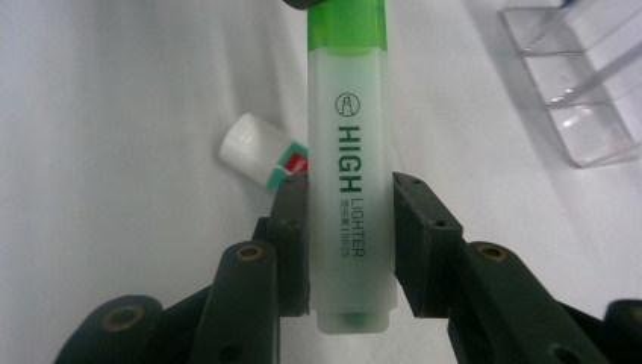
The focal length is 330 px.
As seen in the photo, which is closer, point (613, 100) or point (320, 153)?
point (320, 153)

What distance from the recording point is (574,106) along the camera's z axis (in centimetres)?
20.8

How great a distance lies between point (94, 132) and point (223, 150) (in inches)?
2.56

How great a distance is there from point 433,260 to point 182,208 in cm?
11.8

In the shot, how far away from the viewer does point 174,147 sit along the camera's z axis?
0.16 meters

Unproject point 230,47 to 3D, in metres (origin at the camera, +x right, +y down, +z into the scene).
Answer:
(-0.050, -0.075, 0.183)

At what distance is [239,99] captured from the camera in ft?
0.57

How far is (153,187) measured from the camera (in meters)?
0.15

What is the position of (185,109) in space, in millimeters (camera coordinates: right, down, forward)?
(-68, -37, 166)

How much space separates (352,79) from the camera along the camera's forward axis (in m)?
0.08

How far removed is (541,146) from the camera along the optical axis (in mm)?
200

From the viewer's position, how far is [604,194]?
0.645 ft

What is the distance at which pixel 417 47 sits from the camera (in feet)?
0.68

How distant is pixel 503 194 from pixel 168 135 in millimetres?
181

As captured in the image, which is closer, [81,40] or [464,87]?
[81,40]

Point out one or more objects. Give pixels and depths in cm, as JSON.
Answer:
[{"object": "green highlighter", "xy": [349, 152], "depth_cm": 8.2}]

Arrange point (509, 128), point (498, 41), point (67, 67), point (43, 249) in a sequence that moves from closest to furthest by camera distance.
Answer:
1. point (43, 249)
2. point (67, 67)
3. point (509, 128)
4. point (498, 41)

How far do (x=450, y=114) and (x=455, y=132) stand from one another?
0.01 m
